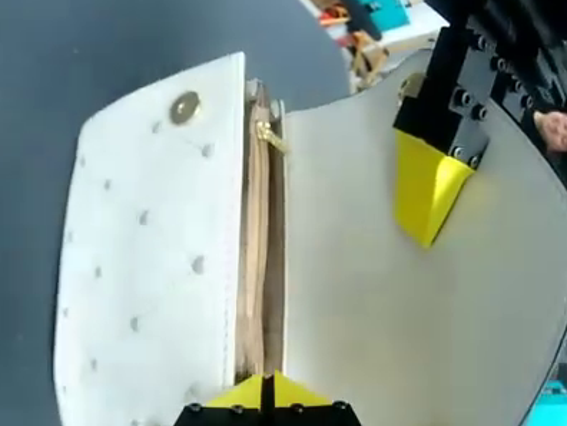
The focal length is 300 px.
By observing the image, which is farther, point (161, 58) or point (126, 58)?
point (161, 58)

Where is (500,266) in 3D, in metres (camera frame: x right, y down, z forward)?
(0.078, 0.016, 0.088)

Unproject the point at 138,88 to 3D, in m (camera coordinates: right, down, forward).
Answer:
(-0.126, -0.117, 0.235)

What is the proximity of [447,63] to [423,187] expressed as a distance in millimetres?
47

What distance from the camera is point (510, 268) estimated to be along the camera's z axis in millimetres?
85

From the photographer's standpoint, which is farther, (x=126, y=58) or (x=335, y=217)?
(x=126, y=58)

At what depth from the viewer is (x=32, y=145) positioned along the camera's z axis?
0.512 feet

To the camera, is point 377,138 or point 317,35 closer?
point 377,138

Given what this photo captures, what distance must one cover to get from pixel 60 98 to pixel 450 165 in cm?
25.1

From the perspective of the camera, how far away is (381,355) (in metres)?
0.116

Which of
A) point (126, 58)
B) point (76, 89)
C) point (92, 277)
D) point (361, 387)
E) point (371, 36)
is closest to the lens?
point (361, 387)

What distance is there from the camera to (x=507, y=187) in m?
0.089

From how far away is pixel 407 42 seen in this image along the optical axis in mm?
2859

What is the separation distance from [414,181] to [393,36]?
3695 mm

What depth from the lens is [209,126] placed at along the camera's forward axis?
13.4 cm

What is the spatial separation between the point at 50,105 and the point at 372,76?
3.258 metres

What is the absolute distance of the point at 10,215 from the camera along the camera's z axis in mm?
139

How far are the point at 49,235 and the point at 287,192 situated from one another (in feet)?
0.528

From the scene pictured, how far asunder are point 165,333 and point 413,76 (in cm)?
15.2

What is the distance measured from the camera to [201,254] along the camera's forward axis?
120mm

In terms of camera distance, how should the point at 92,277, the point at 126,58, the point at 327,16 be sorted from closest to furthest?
the point at 92,277 < the point at 126,58 < the point at 327,16

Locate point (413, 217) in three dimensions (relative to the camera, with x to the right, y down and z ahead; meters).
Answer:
(0.051, 0.000, 0.112)

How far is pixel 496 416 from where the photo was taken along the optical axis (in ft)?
0.229
